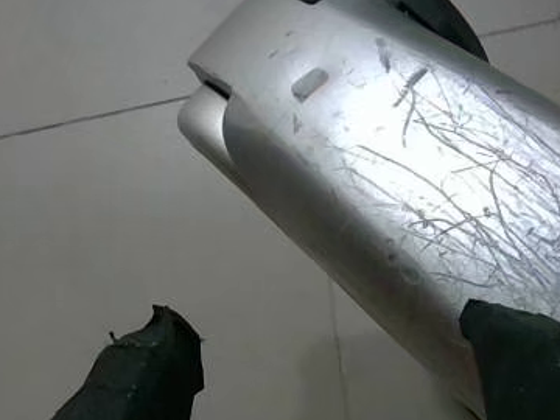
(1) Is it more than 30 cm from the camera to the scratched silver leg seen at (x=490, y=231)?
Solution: nope
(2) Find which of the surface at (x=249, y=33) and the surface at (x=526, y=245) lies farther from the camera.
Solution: surface at (x=249, y=33)
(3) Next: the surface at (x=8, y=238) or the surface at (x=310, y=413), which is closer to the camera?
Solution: surface at (x=310, y=413)
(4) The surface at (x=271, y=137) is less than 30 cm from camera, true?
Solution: yep
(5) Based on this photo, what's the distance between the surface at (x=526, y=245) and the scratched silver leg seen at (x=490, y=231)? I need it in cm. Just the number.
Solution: 0.7
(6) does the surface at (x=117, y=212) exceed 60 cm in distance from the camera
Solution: nope
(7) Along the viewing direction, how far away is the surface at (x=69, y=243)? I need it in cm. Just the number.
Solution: 47.3
